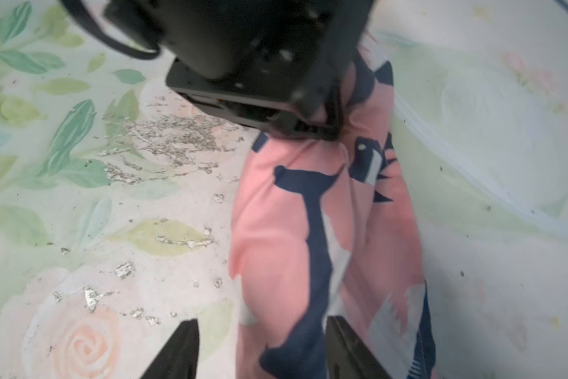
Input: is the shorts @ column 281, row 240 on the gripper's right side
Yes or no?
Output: yes
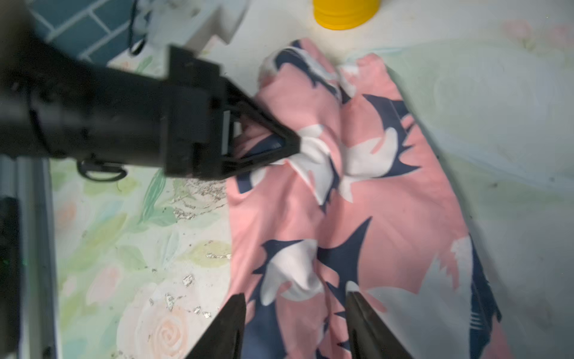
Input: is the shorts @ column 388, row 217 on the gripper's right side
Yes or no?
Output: yes
